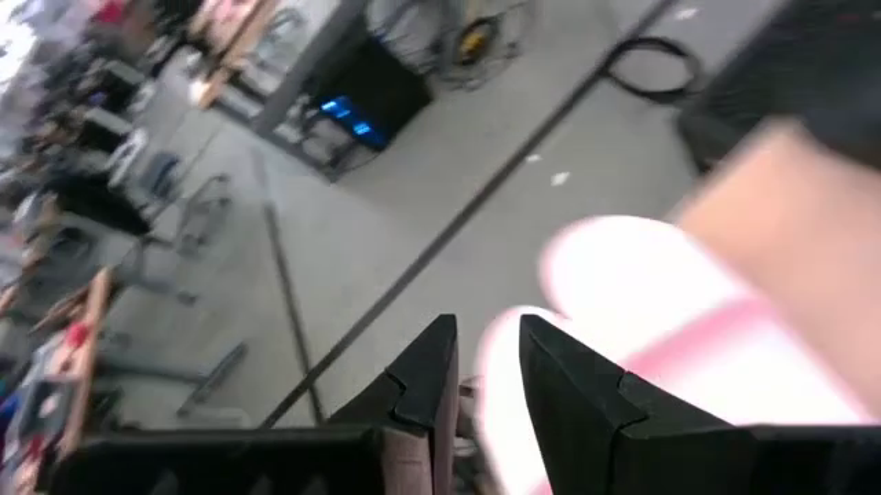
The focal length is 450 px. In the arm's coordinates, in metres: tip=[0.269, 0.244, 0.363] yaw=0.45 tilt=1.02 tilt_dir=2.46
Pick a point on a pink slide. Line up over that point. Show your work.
Pink slide: pixel (650, 301)
Where the gripper would land: (676, 436)
Offset right in the picture ≈ 0.013 m, ignoring height (the point only appears left of the landing spot because of the viewpoint)
Offset up in the picture ≈ 0.066 m
Picture right, in the arm's axes = (cos(yaw), sin(yaw)) = (cos(0.45), sin(0.45)) = (0.900, 0.435)
Picture up, in the arm's axes = (-sin(yaw), cos(yaw)) = (-0.435, 0.900)
Move = offset right × picture right + offset up × picture up = 0.013 × (0.900, 0.435) + 0.066 × (-0.435, 0.900) = (-0.017, 0.065) m
Goal = tip + move = (0.269, 0.244) + (-0.017, 0.065) = (0.252, 0.309) m
Distance to move = √((-0.017)² + 0.065²) = 0.067 m
Lined up to begin with (within 0.02 m)? 0.067 ≥ 0.02, so no
